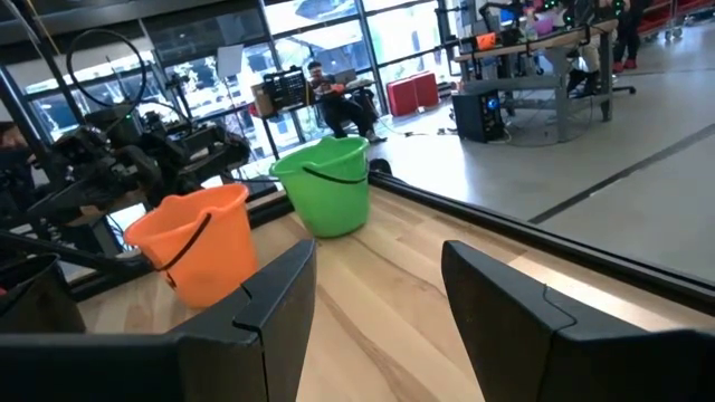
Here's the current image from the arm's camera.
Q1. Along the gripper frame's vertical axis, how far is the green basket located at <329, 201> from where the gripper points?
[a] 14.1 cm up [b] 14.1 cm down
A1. [b] 14.1 cm down

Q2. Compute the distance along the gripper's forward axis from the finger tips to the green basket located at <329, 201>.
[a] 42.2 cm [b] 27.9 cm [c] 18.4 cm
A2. [a] 42.2 cm

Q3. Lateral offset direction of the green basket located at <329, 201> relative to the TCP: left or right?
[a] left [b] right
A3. [a] left

